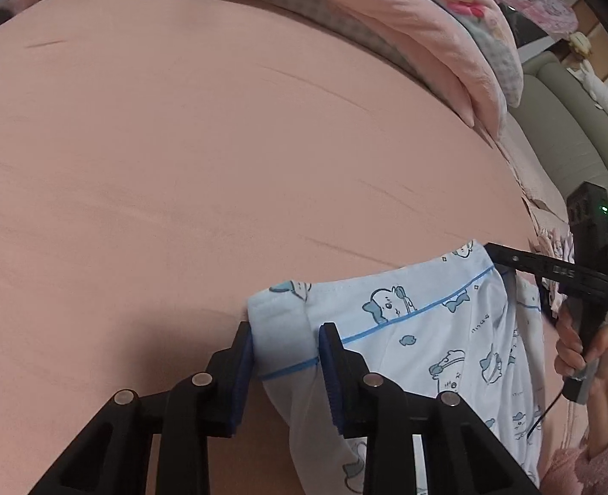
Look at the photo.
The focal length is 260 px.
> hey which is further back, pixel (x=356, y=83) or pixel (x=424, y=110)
pixel (x=424, y=110)
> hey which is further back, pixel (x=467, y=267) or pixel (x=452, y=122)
pixel (x=452, y=122)
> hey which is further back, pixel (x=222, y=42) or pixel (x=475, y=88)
pixel (x=475, y=88)
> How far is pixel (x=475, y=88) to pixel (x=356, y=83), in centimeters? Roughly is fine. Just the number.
37
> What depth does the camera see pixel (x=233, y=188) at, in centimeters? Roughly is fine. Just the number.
14
